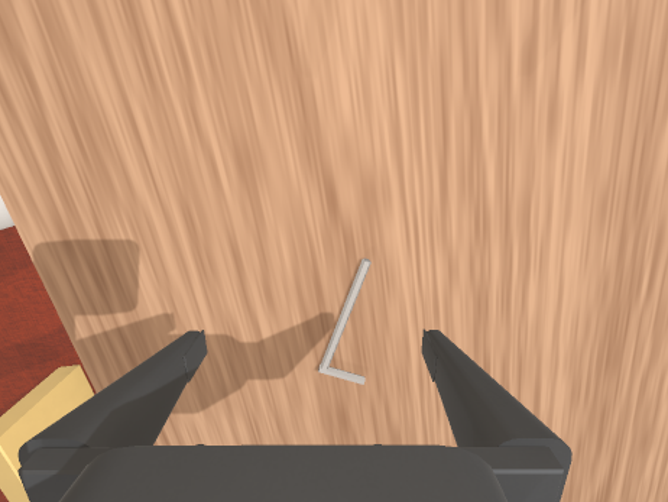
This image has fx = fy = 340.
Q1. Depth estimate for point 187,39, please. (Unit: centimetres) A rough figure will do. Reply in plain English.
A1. 15 centimetres from the camera.

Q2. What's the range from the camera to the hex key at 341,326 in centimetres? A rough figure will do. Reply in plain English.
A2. Estimated at 19 centimetres.

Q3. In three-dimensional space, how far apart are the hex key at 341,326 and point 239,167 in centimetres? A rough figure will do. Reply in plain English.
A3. Approximately 10 centimetres.

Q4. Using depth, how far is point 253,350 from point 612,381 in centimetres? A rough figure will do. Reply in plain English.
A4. About 22 centimetres.

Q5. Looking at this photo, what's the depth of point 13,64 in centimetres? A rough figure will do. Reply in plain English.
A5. The camera is 15 centimetres from point 13,64.

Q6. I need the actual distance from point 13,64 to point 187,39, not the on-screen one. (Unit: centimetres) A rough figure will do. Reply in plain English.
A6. I get 8 centimetres.

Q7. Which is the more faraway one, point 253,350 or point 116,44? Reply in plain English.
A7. Point 253,350 sits farther back.

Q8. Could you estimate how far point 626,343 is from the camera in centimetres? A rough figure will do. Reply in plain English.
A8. The depth is 20 centimetres.

